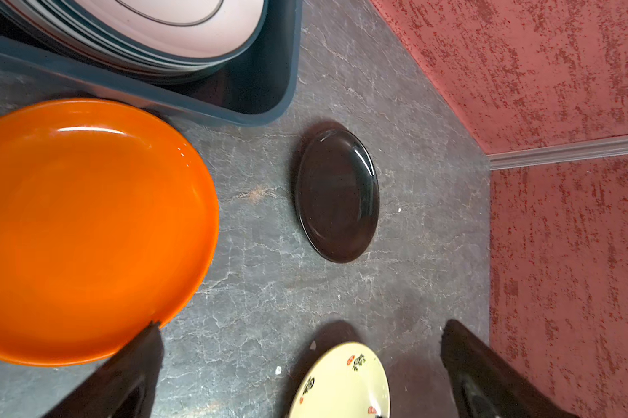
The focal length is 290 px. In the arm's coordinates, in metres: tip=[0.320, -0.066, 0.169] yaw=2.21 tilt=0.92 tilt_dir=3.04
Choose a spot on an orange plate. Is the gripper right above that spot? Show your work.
Orange plate: at (65, 224)
Spot straight below the gripper: (158, 279)
Gap right in the image ≈ -0.056 m
Gap up in the image ≈ 0.037 m
Image right, in the arm's axes = (cos(yaw), sin(yaw)) = (cos(2.21), sin(2.21)) = (-0.597, 0.803)
Image up, in the arm's axes = (-sin(yaw), cos(yaw)) = (-0.803, -0.597)
Move = gap right * image right + gap up * image up = -0.056 * (-0.597, 0.803) + 0.037 * (-0.803, -0.597) = (0.004, -0.067) m
Target = tip + move = (0.320, -0.066) + (0.004, -0.067) = (0.324, -0.133) m
Distance to move = sqrt(0.004^2 + (-0.067)^2) = 0.067 m
Lined up (within 0.02 m)? 0.067 >= 0.02, so no
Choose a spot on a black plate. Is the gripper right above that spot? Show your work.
Black plate: at (337, 180)
Spot straight below the gripper: (158, 279)
Gap right in the image ≈ 0.197 m
Gap up in the image ≈ 0.086 m
Image right, in the arm's axes = (cos(yaw), sin(yaw)) = (cos(2.21), sin(2.21)) = (-0.597, 0.803)
Image up, in the arm's axes = (-sin(yaw), cos(yaw)) = (-0.803, -0.597)
Move = gap right * image right + gap up * image up = 0.197 * (-0.597, 0.803) + 0.086 * (-0.803, -0.597) = (-0.187, 0.107) m
Target = tip + move = (0.320, -0.066) + (-0.187, 0.107) = (0.133, 0.041) m
Distance to move = sqrt((-0.187)^2 + 0.107^2) = 0.215 m
Lined up (within 0.02 m)? 0.215 >= 0.02, so no
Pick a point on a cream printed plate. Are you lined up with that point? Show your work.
Cream printed plate: at (343, 394)
Spot straight below the gripper: (158, 279)
Gap right in the image ≈ 0.204 m
Gap up in the image ≈ -0.141 m
Image right, in the arm's axes = (cos(yaw), sin(yaw)) = (cos(2.21), sin(2.21)) = (-0.597, 0.803)
Image up, in the arm's axes = (-sin(yaw), cos(yaw)) = (-0.803, -0.597)
Move = gap right * image right + gap up * image up = 0.204 * (-0.597, 0.803) + (-0.141) * (-0.803, -0.597) = (-0.009, 0.248) m
Target = tip + move = (0.320, -0.066) + (-0.009, 0.248) = (0.311, 0.182) m
Distance to move = sqrt((-0.009)^2 + 0.248^2) = 0.248 m
Lined up (within 0.02 m)? 0.248 >= 0.02, so no
